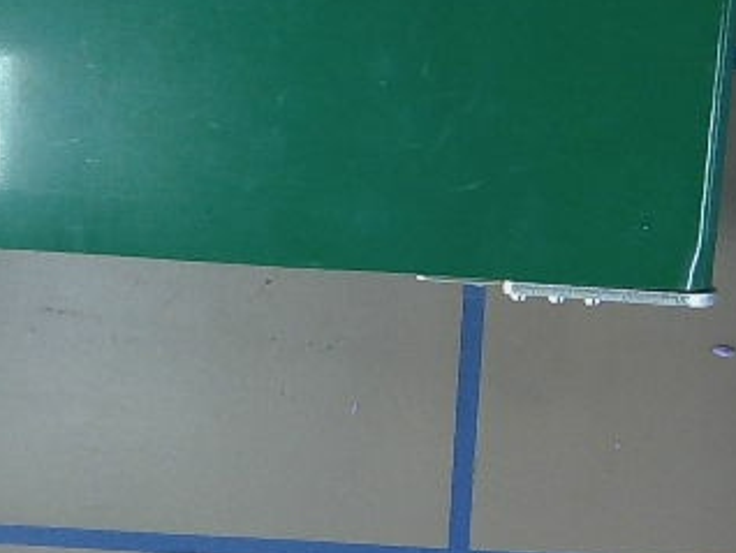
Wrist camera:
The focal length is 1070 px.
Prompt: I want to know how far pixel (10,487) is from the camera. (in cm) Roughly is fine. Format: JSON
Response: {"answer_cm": 53}

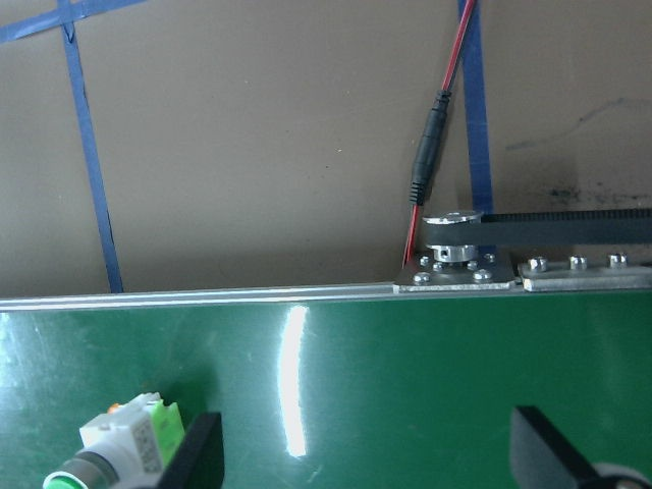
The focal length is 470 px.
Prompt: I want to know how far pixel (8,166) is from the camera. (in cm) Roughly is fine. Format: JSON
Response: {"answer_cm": 33}

